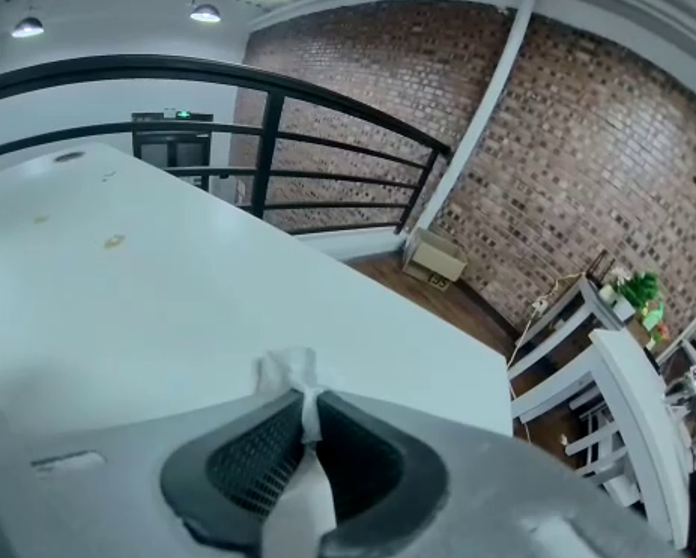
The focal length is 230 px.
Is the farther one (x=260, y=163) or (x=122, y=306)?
(x=260, y=163)

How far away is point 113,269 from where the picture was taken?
11.0cm

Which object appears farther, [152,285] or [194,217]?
[194,217]

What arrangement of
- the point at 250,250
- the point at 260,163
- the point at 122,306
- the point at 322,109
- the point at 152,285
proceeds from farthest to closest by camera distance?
the point at 322,109 > the point at 260,163 > the point at 250,250 > the point at 152,285 > the point at 122,306

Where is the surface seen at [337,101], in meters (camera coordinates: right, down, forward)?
(-0.024, -0.803, 0.877)

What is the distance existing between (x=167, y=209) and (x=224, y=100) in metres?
6.45

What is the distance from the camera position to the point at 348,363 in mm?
136

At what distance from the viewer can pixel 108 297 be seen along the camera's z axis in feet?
0.32

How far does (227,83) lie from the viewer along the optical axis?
1.869 ft

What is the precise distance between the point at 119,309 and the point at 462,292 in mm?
2158

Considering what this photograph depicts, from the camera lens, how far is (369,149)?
4.055ft

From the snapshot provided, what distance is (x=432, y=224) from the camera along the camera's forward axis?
199.6cm

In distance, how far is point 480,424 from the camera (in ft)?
0.44

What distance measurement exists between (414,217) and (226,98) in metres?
5.55

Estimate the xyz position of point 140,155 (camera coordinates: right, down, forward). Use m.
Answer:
(-4.616, -2.876, 3.496)

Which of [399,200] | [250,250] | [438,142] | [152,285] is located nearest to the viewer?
[152,285]

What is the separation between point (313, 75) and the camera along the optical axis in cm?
251.4

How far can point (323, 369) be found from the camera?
13.1 centimetres

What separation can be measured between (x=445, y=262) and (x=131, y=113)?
640.0cm

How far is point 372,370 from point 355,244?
62.33 inches

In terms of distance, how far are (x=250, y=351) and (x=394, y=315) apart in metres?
0.12

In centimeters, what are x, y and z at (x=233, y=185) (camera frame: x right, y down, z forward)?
(-284.7, -240.0, 505.6)
